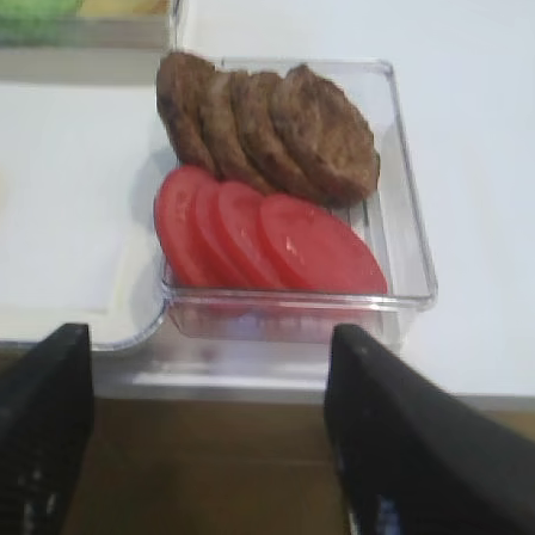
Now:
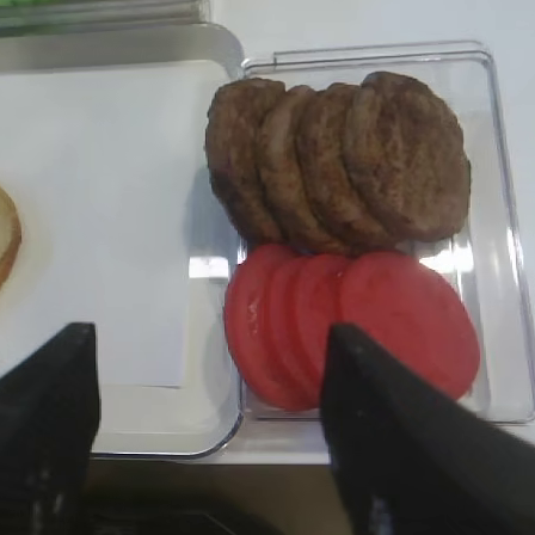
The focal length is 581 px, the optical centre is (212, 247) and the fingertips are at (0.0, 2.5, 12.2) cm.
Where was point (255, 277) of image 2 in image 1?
[186, 183]
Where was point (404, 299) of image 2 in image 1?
[321, 235]
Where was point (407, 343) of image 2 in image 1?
[320, 257]
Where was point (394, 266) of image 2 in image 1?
[314, 213]
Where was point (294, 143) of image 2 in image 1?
[230, 97]
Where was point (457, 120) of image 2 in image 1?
[368, 124]
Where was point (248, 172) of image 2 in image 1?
[190, 107]
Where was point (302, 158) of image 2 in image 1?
[236, 103]
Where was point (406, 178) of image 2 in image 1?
[322, 137]
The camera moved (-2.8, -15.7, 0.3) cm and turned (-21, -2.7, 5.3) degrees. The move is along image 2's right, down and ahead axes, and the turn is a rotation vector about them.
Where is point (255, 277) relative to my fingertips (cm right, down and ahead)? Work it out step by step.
Match in image 1: (186, 183)
Lens distortion: small
With the camera's turn undone = (186, 183) rotated by (21, 2.7, -5.3) degrees = (195, -50)
Parallax in y = -50 - 277 = -327 px
Pixels from centre = -50 - 247 = -297 px
Depth = (focal length * move down - pixels from centre * move ahead) / parallax = (581 * (-15.7) - (-297) * 0.3) / (-327) = (-9121.7 - (-89.1)) / (-327) = -9032.6 / (-327) = 27.6 cm
Right of the camera = (x - centre x) * depth / focal length = (255 - 212) * 27.6 / 581 = 2.0 cm
Down from the camera = (y - centre y) * depth / focal length = (277 - 247) * 27.6 / 581 = 1.4 cm
From the fingertips = (right, down, depth) - fingertips = (2.0, 1.4, 27.6) - (0.0, 2.5, 12.2) = (2.0, -1.1, 15.4) cm
Is that point where the fingertips would close? no
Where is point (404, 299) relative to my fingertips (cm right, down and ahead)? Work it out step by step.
Match in image 1: (321, 235)
Lens distortion: small
With the camera's turn undone = (321, 235) rotated by (21, 2.7, -5.3) degrees = (348, -4)
Parallax in y = -4 - 299 = -303 px
Pixels from centre = -4 - 247 = -251 px
Depth = (focal length * move down - pixels from centre * move ahead) / parallax = (581 * (-15.7) - (-251) * 0.3) / (-303) = (-9121.7 - (-75.3)) / (-303) = -9046.4 / (-303) = 29.9 cm
Right of the camera = (x - centre x) * depth / focal length = (404 - 212) * 29.9 / 581 = 9.9 cm
Down from the camera = (y - centre y) * depth / focal length = (299 - 247) * 29.9 / 581 = 2.7 cm
From the fingertips = (right, down, depth) - fingertips = (9.9, 2.7, 29.9) - (0.0, 2.5, 12.2) = (9.9, 0.2, 17.7) cm
Is that point where the fingertips would close? no
